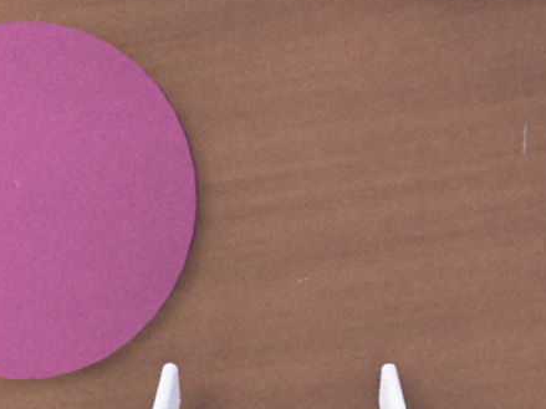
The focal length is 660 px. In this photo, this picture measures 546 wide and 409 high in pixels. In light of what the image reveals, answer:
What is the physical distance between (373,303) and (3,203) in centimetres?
9.7

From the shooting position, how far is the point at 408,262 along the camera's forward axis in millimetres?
161

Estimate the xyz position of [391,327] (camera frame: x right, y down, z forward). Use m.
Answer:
(0.029, 0.030, 0.161)

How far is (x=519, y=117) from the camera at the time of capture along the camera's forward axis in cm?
15.9

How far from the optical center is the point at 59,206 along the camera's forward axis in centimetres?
16.8

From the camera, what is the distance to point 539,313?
157 millimetres

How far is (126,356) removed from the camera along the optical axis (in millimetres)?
169

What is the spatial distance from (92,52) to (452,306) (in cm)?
11.0

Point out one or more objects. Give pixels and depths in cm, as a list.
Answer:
- coaster (34,200): 16.9 cm

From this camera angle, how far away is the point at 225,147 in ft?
0.55

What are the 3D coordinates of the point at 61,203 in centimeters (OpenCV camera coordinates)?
(-5.3, 0.0, 16.8)

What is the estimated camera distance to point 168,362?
16.7cm

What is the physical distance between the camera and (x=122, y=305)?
16.5cm

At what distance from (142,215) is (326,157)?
4.8cm
